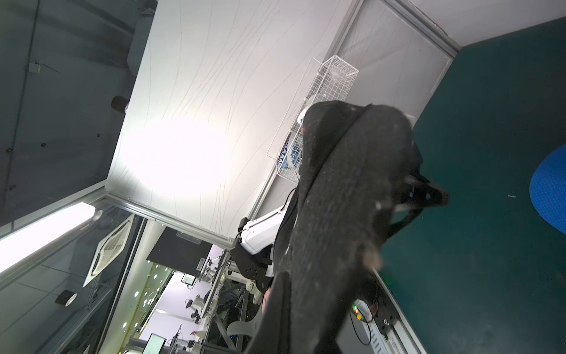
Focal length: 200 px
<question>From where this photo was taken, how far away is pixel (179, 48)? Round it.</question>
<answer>Around 63 centimetres</answer>
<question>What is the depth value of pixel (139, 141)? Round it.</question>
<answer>Around 69 centimetres</answer>
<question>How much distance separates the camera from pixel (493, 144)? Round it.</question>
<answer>Around 47 centimetres</answer>
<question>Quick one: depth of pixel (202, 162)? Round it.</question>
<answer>Around 74 centimetres</answer>
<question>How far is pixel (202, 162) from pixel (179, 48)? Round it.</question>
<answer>Around 35 centimetres</answer>
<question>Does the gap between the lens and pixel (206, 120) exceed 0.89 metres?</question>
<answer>No</answer>
